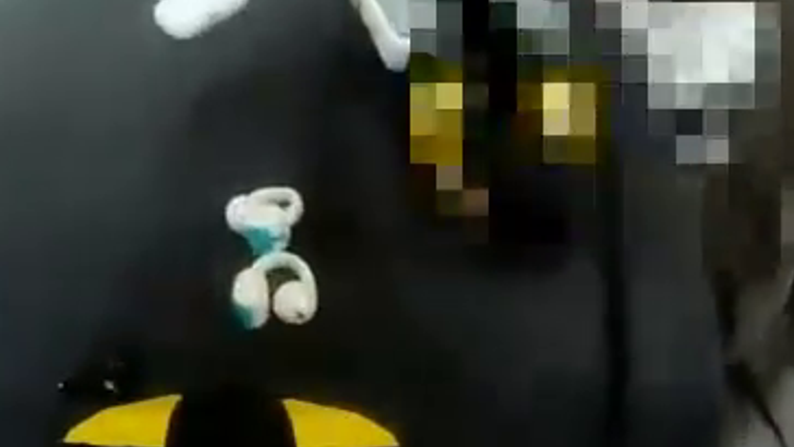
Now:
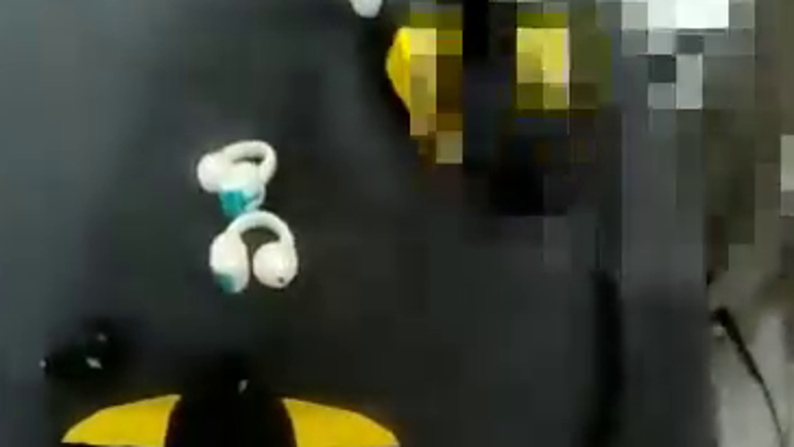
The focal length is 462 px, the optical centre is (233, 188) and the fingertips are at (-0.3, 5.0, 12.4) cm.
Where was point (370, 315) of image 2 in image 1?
[384, 353]
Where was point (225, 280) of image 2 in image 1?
[246, 314]
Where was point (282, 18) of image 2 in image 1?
[315, 72]
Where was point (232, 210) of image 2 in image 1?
[257, 249]
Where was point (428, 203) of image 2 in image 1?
[445, 252]
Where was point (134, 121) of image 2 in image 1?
[166, 162]
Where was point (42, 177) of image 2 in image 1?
[71, 208]
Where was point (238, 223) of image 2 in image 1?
[263, 262]
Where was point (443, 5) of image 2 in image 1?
[467, 59]
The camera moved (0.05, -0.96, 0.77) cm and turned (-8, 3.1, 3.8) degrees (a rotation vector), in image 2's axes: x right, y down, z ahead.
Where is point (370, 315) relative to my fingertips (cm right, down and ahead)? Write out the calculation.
Match in image 1: (384, 353)
Lens distortion: too large to triangulate
Estimated depth ~ 13.5 cm
Right of the camera ~ 4.2 cm
Down from the camera ~ 3.9 cm
Offset = (right, down, depth) - fingertips = (4.2, 3.9, 13.5) - (-0.3, 5.0, 12.4) = (4.5, -1.1, 1.1) cm
If I closed now, would that point be between the fingertips? maybe
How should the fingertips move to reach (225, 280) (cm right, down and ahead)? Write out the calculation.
Match in image 1: (246, 314)
Lens distortion: small
Corrected for the turn = (246, 314) rotated by (8, -3.1, -3.8) degrees = (227, 247)
Parallax in y = 247 - 280 = -33 px
Pixels from centre = 247 - 188 = 59 px
Depth = (focal length * move down - pixels from centre * move ahead) / parallax = (462 * (-0.96) - 59 * 0.77) / (-33) = (-443.52 - 45.43) / (-33) = -488.95 / (-33) = 14.8 cm
Right of the camera = (x - centre x) * depth / focal length = (225 - 233) * 14.8 / 462 = -0.3 cm
Down from the camera = (y - centre y) * depth / focal length = (280 - 188) * 14.8 / 462 = 2.9 cm
Offset = (right, down, depth) - fingertips = (-0.3, 2.9, 14.8) - (-0.3, 5.0, 12.4) = (0.0, -2.1, 2.4) cm
If I closed now, would that point be between the fingertips? no
